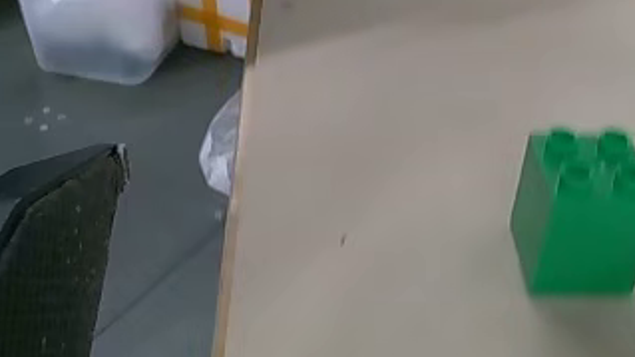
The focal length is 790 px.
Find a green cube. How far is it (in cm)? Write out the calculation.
Pixel: (588, 202)
Endpoints: (585, 136), (585, 292)
Apparent span = 292 − 136 = 156 px
True span ≈ 4.7 cm
Depth = focal length × true span / apparent span = 790 × 4.7 / 156 = 23.8 cm
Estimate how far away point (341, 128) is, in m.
0.310
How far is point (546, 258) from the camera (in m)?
0.232
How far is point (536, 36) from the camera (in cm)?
37.5
